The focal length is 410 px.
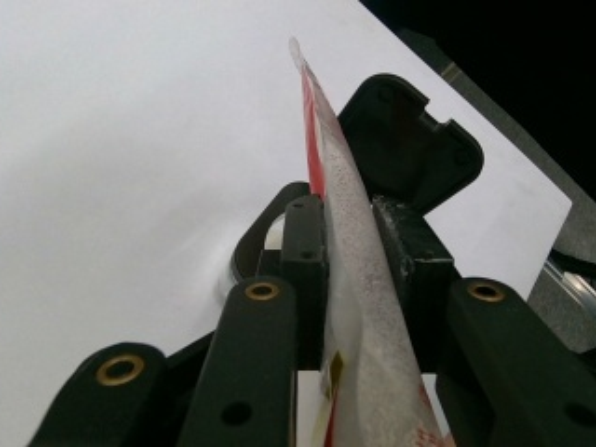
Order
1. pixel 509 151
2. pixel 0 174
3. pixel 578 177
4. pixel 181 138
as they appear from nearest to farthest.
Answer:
pixel 0 174 → pixel 181 138 → pixel 509 151 → pixel 578 177

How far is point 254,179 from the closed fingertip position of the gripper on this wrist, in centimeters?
22.0

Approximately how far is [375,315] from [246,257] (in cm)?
14.4

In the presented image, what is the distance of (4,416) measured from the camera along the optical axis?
22.5cm

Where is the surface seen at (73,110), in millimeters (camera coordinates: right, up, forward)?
(-163, 82, 297)

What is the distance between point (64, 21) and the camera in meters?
0.32

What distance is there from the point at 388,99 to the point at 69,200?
8.58 inches

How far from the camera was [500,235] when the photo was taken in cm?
38.2

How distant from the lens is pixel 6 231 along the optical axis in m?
0.26

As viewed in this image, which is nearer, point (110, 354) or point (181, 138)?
point (110, 354)

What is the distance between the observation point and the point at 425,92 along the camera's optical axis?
1.373 ft

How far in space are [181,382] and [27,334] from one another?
0.23m

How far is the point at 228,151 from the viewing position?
0.33 metres

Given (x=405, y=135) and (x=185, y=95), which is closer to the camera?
(x=405, y=135)

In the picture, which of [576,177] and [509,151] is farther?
[576,177]

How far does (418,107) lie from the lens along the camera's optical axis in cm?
18.9

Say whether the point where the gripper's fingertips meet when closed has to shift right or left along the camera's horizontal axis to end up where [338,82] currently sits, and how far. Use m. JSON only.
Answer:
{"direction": "right", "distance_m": 0.026}

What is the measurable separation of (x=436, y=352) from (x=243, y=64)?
33.2cm

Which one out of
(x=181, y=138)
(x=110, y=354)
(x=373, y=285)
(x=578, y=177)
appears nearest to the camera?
(x=110, y=354)

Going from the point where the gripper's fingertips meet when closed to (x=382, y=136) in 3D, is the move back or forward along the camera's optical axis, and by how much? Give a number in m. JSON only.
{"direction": "forward", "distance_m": 0.094}

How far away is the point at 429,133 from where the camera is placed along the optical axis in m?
0.19

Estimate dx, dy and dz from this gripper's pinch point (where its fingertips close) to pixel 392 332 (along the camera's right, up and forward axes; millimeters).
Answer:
(5, -13, -38)

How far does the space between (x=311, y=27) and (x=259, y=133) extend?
0.463ft

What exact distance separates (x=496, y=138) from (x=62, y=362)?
1.421 ft

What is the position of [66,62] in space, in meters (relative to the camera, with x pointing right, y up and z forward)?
(-0.175, 0.122, 0.308)

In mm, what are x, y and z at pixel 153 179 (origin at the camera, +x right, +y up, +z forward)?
(-105, 32, 298)

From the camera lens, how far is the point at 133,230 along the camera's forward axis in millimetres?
281
